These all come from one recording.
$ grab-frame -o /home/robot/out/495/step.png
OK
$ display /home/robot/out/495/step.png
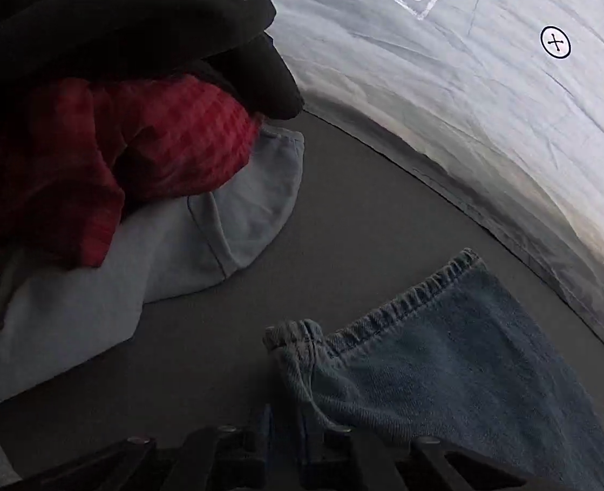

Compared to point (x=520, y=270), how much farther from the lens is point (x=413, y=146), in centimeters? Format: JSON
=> {"answer_cm": 7.4}
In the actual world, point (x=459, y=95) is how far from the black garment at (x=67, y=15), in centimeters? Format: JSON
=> {"answer_cm": 35.5}
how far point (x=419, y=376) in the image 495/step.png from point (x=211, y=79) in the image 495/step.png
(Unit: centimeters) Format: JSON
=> {"answer_cm": 22.8}
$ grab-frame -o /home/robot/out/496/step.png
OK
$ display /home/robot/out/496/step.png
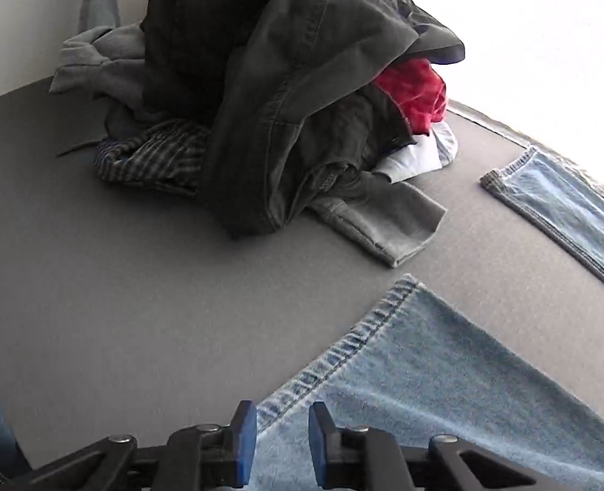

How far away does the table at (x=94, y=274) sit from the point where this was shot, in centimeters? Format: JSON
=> {"answer_cm": 29.0}
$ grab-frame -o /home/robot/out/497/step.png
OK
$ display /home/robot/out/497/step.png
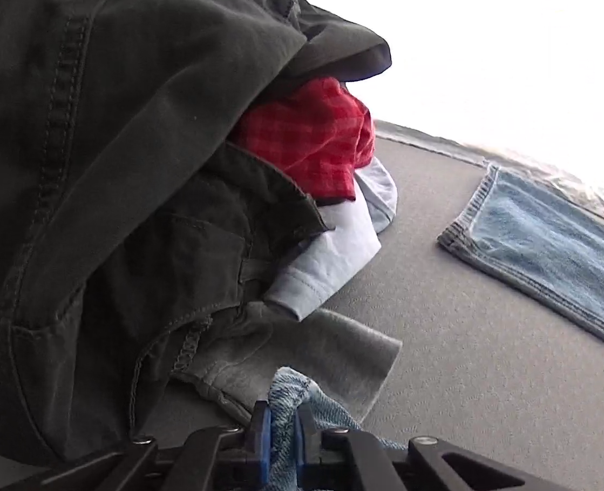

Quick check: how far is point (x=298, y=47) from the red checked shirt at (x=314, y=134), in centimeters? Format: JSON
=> {"answer_cm": 8.3}
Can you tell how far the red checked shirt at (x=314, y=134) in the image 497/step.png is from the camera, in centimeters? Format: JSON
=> {"answer_cm": 24.5}
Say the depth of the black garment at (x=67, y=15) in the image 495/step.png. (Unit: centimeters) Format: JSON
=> {"answer_cm": 11.0}
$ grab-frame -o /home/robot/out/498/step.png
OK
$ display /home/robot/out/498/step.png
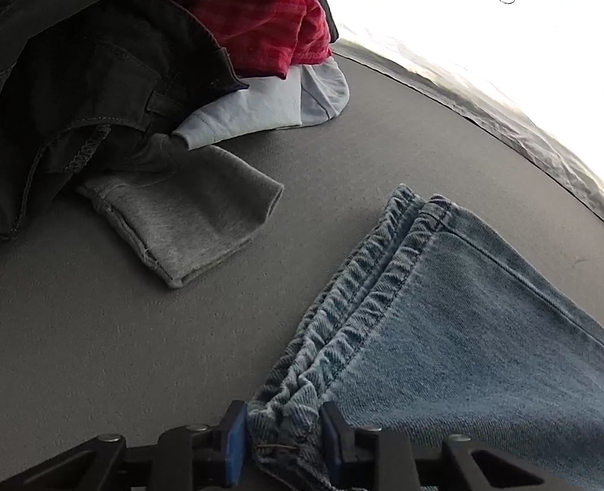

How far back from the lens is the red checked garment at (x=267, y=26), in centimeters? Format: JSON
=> {"answer_cm": 26.0}
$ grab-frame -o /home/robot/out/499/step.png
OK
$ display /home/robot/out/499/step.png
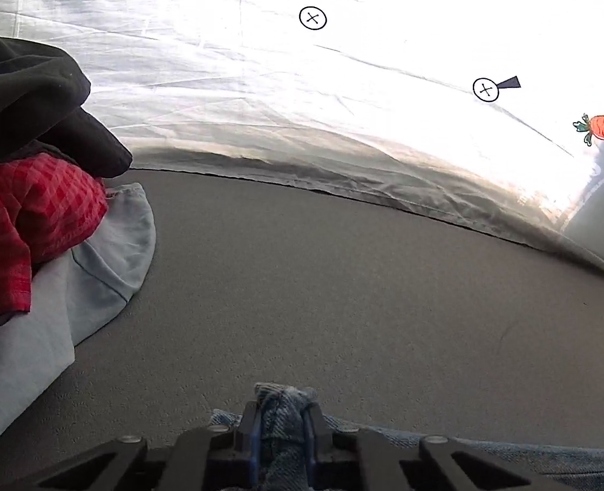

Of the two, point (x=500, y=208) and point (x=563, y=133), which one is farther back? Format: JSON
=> {"answer": "point (x=500, y=208)"}
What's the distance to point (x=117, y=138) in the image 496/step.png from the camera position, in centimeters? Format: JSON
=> {"answer_cm": 38.0}
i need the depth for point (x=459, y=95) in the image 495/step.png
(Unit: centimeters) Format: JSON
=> {"answer_cm": 36.4}
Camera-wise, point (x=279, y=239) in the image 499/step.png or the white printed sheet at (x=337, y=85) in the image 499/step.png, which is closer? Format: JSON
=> {"answer": "point (x=279, y=239) in the image 499/step.png"}
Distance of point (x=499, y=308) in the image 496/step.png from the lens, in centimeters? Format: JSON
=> {"answer_cm": 30.6}
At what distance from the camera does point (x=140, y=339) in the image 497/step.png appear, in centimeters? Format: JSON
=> {"answer_cm": 15.7}
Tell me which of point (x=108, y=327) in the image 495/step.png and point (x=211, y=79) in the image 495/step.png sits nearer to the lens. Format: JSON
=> {"answer": "point (x=108, y=327) in the image 495/step.png"}
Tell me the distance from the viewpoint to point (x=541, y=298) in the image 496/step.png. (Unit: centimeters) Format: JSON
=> {"answer_cm": 32.4}
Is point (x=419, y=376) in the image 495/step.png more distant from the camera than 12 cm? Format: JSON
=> {"answer": true}
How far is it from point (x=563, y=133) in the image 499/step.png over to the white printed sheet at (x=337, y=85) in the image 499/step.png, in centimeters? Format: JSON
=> {"answer_cm": 25.2}
